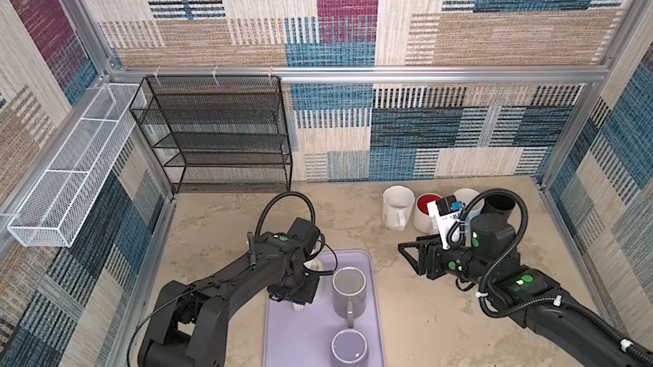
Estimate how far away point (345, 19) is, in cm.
88.2
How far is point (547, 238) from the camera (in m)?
1.104
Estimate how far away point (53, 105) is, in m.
0.787
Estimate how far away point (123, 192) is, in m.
1.031
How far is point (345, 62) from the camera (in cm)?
96.8
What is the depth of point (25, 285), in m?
0.708
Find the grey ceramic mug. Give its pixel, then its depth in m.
(349, 282), 0.881 m
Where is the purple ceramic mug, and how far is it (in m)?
(350, 350), 0.809 m
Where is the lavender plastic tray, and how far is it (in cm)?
(297, 343), 92.9 cm
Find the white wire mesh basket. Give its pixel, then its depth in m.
(59, 205), 0.729 m
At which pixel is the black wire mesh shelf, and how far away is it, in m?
(209, 134), 1.128 m
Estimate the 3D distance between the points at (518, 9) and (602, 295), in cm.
73.7
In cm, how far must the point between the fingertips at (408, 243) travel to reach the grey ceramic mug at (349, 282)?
16.9
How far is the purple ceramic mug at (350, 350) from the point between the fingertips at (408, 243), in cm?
24.9
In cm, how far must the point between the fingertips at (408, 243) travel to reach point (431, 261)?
10.5
